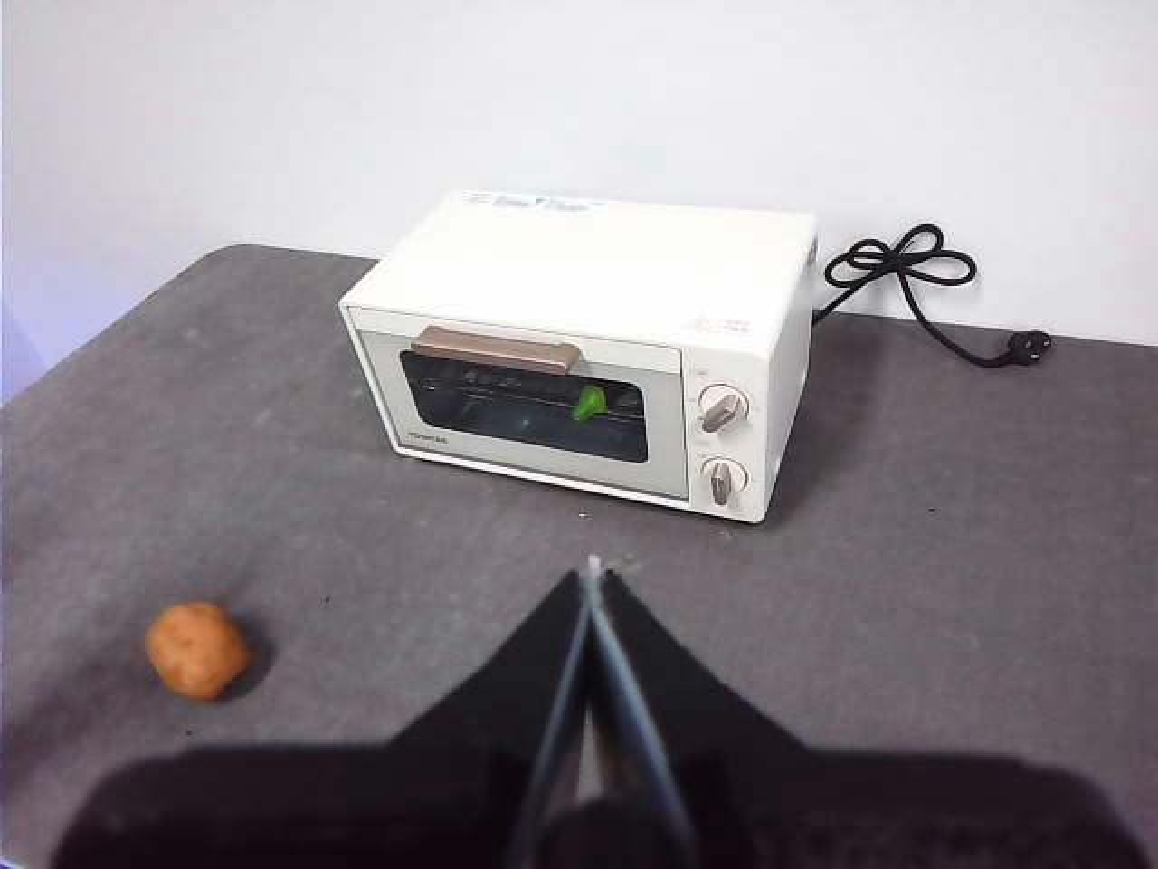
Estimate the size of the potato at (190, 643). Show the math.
Actual span ≈ 7.7 cm
Edges: (161, 613), (228, 681)
Span in pixels = √((228 - 161)² + (681 - 613)²) = 95 px
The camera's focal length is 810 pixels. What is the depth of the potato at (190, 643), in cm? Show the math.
Distance = focal length · actual span / span in pixels = 810 · 7.7 / 95 = 65.7 cm
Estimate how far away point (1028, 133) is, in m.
0.76
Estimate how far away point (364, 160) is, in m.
1.05
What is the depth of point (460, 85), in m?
0.94
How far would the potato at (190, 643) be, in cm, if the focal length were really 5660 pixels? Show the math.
Distance = focal length · actual span / span in pixels = 5660 · 7.7 / 95 = 458.8 cm
